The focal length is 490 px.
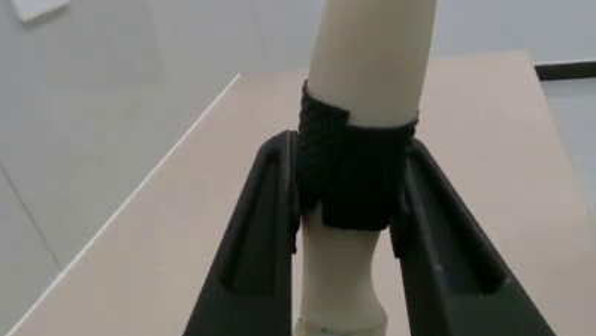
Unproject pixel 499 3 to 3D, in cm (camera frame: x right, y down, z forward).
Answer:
(87.8, -71.6, 211.6)

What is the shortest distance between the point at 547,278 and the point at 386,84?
1.567ft

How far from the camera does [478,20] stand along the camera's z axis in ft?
7.069

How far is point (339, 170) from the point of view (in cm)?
9.8

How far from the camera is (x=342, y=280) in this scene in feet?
0.373

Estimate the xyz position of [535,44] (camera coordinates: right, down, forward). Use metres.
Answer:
(1.083, -0.566, 2.209)

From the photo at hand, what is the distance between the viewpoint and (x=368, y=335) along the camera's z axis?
0.124 meters

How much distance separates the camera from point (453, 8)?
2.122 metres

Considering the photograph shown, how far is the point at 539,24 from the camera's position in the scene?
216.9cm

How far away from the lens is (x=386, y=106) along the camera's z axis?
0.092m

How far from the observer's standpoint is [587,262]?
0.491 metres

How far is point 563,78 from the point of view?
2309mm

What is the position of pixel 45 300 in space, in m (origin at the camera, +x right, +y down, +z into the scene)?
(-0.297, 0.157, 0.574)
